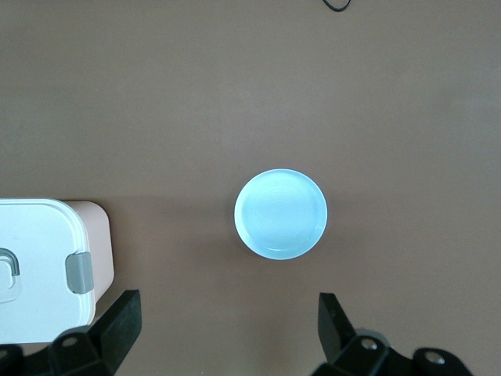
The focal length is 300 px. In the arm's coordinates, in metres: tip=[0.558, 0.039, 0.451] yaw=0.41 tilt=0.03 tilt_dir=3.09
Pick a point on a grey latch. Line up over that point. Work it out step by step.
Grey latch: pixel (78, 272)
Spot straight below the gripper: (250, 195)
Gap right in the picture ≈ -0.270 m
Gap up in the picture ≈ -0.099 m
Picture right, in the arm's axes = (cos(yaw), sin(yaw)) = (cos(0.41), sin(0.41)) = (0.917, 0.399)
Picture up, in the arm's axes = (-sin(yaw), cos(yaw)) = (-0.399, 0.917)
Move = gap right × picture right + gap up × picture up = -0.270 × (0.917, 0.399) + (-0.099) × (-0.399, 0.917) = (-0.208, -0.199) m
New position = tip + move = (0.558, 0.039) + (-0.208, -0.199) = (0.350, -0.160) m
Length of the move = √((-0.208)² + (-0.199)²) = 0.288 m
Already lined up (within 0.02 m)? 0.288 ≥ 0.02, so no
